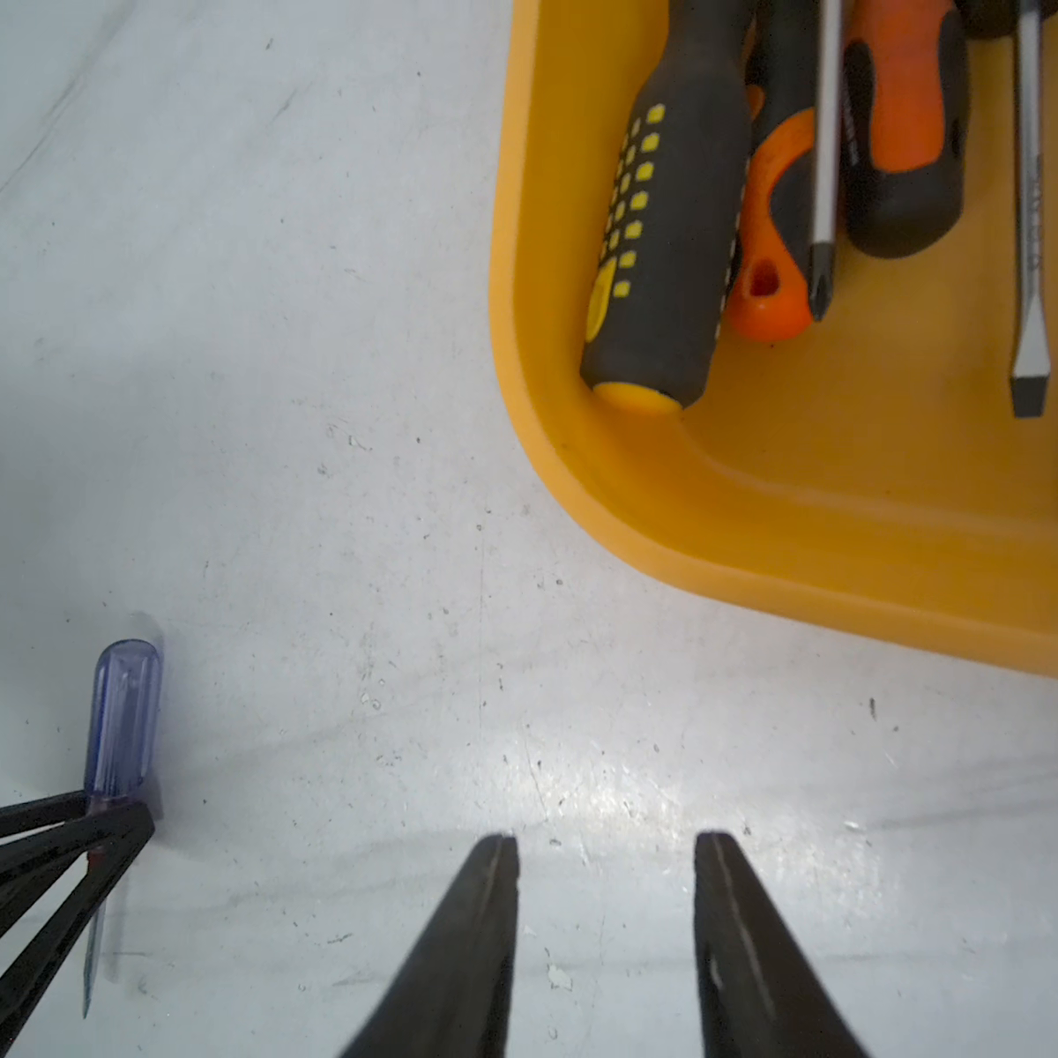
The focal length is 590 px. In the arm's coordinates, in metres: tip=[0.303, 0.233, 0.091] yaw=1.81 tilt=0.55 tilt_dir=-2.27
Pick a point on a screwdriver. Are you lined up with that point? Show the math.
Screwdriver: pixel (671, 226)
Where the gripper would land: (704, 716)
Offset right in the picture ≈ 0.003 m
Offset up in the picture ≈ 0.104 m
Picture right, in the arm's axes = (cos(yaw), sin(yaw)) = (cos(1.81), sin(1.81)) = (-0.237, 0.972)
Picture up, in the arm's axes = (-sin(yaw), cos(yaw)) = (-0.972, -0.237)
Move = offset right × picture right + offset up × picture up = 0.003 × (-0.237, 0.972) + 0.104 × (-0.972, -0.237) = (-0.102, -0.022) m
Target = tip + move = (0.303, 0.233) + (-0.102, -0.022) = (0.201, 0.211) m
Distance to move = √((-0.102)² + (-0.022)²) = 0.104 m
Lined up (within 0.02 m)? 0.104 ≥ 0.02, so no
